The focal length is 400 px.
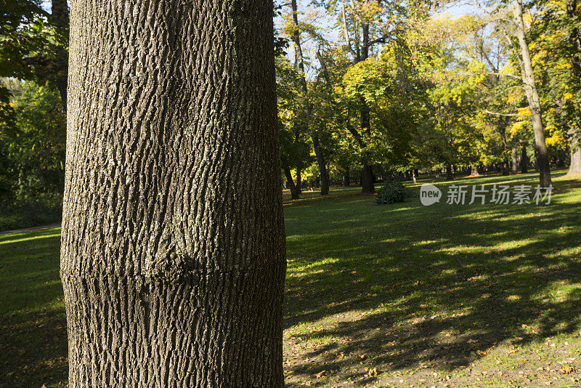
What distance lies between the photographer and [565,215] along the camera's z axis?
1352cm

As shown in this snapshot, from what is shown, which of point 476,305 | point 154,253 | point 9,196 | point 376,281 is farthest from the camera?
point 9,196

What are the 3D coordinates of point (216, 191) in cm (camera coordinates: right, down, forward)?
(-35, -1, 187)

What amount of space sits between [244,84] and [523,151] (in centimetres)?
6205

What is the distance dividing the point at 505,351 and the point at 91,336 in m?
4.63

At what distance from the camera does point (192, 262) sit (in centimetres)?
182

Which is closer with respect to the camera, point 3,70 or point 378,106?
point 3,70

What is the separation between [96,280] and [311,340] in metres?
4.22

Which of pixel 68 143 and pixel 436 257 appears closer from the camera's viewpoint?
pixel 68 143

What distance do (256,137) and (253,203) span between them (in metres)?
0.33

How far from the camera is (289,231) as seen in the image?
14.8 m

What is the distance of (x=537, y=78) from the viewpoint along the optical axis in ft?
70.3

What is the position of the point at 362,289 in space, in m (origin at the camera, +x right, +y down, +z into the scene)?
(1.34, 1.79, 7.56)

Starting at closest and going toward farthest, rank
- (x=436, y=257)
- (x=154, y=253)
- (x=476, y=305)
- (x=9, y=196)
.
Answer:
(x=154, y=253), (x=476, y=305), (x=436, y=257), (x=9, y=196)

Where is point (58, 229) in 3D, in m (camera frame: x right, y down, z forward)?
(-12.05, 1.83, 20.91)

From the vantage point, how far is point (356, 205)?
74.0ft

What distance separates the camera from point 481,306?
20.3 feet

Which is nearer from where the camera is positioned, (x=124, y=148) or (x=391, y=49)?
(x=124, y=148)

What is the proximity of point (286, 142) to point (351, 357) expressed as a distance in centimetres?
2468

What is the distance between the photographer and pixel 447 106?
43625 millimetres

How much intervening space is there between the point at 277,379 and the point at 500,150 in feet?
202

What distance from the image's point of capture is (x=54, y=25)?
8.20m

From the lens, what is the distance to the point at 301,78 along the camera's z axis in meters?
28.7
